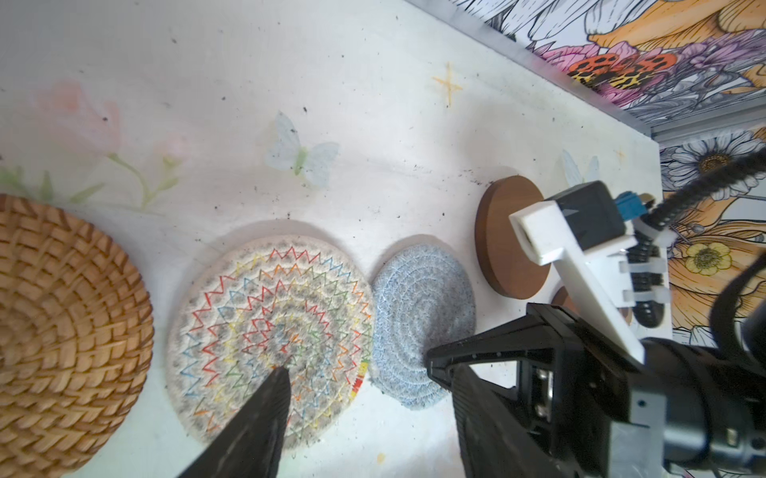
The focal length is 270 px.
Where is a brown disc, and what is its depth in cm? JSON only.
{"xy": [514, 276], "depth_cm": 24.4}
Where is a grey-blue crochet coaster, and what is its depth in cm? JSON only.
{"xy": [421, 286], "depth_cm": 19.3}
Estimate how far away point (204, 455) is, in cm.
6.0
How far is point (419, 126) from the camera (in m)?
0.21
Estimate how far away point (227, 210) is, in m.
0.14
